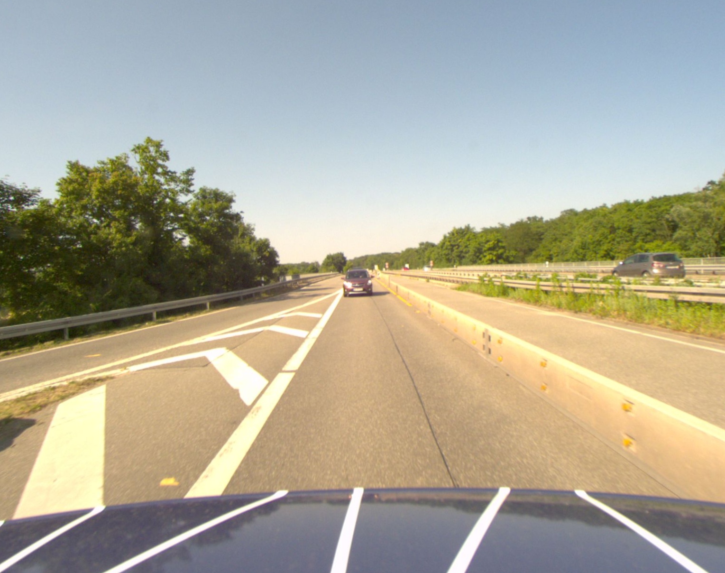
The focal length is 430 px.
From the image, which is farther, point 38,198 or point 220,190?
point 220,190

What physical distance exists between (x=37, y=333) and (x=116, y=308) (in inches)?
216

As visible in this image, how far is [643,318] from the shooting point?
10268mm

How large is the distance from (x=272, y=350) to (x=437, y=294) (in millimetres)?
16692

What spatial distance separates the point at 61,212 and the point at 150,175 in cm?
448

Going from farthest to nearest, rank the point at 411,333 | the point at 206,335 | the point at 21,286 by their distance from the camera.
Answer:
the point at 21,286 → the point at 206,335 → the point at 411,333

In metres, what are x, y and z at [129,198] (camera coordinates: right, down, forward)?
(-11.55, -4.38, 21.15)

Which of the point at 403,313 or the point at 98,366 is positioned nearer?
the point at 98,366

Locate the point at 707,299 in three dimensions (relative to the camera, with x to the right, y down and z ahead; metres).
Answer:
(7.15, 0.26, 9.03)

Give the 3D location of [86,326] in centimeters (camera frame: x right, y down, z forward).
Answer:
(-907, 129, 1415)

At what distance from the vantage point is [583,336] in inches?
404

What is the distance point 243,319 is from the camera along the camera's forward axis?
16.1m

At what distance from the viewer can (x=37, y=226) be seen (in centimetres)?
1637

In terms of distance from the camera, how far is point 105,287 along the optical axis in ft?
73.0

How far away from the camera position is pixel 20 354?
39.6 ft

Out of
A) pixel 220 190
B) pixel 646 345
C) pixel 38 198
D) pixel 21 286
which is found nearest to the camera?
pixel 646 345

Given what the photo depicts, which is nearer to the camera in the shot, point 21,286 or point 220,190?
point 21,286

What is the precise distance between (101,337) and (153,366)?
7364 millimetres

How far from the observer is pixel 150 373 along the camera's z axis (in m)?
7.66

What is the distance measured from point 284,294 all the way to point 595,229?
64730 mm

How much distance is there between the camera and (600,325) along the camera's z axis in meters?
11.5

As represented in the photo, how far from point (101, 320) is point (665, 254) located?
6831cm

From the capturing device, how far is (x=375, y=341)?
10190 mm
